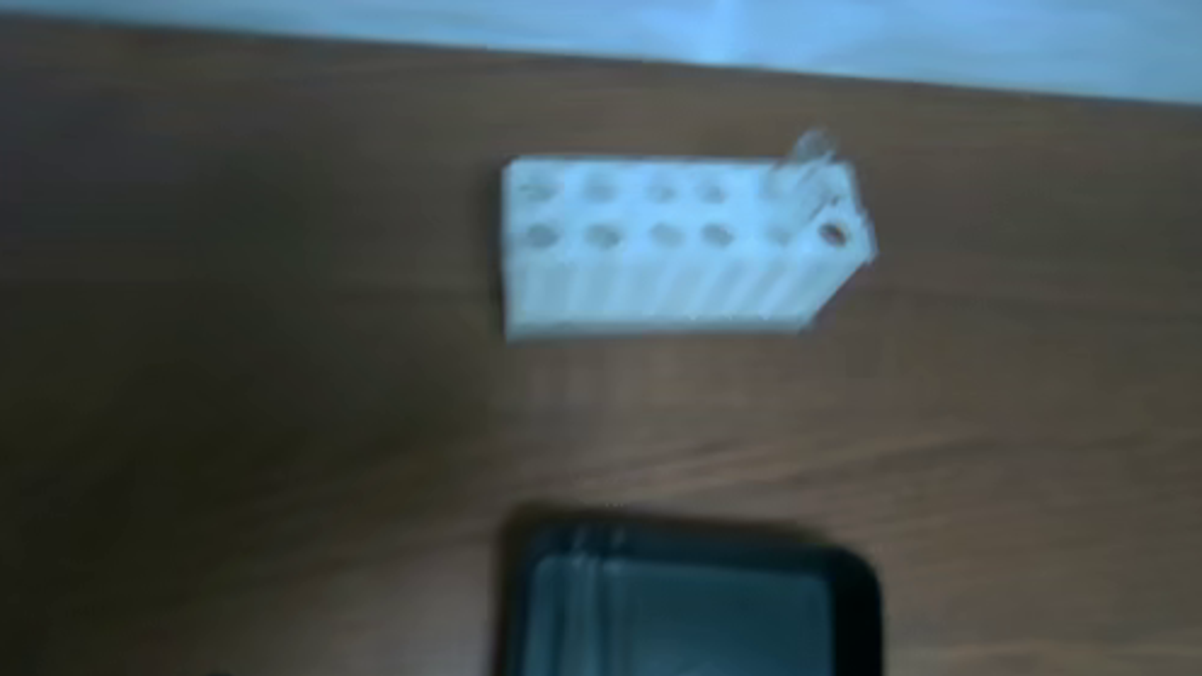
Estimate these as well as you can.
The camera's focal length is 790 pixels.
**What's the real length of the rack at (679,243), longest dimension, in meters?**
My estimate is 0.193 m.

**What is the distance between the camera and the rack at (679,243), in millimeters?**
Approximately 386 mm.

